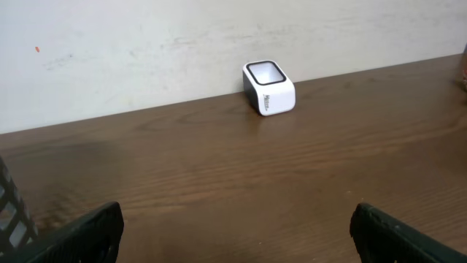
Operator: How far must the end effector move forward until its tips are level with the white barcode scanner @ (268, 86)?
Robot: 16.4in
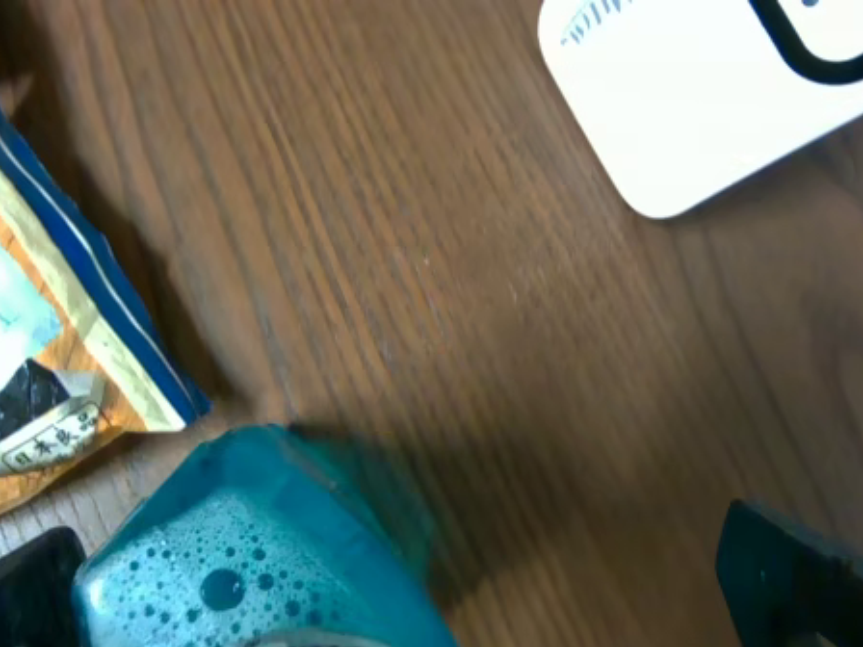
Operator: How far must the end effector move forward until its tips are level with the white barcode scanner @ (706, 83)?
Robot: 4.1in
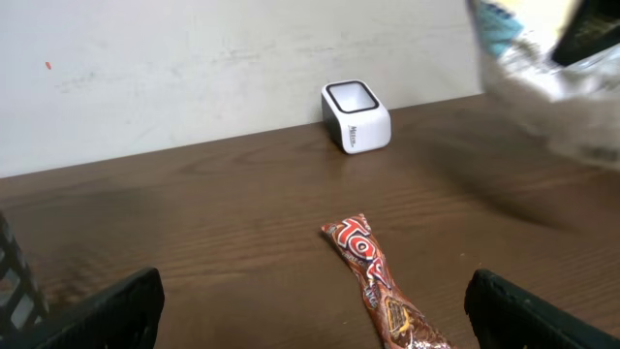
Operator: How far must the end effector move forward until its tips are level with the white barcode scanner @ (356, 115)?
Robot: 16.4in
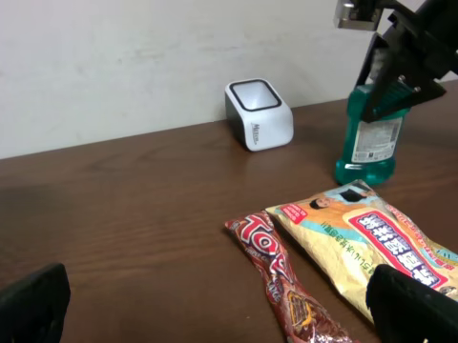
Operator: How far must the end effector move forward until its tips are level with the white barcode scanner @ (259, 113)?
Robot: 16.4in
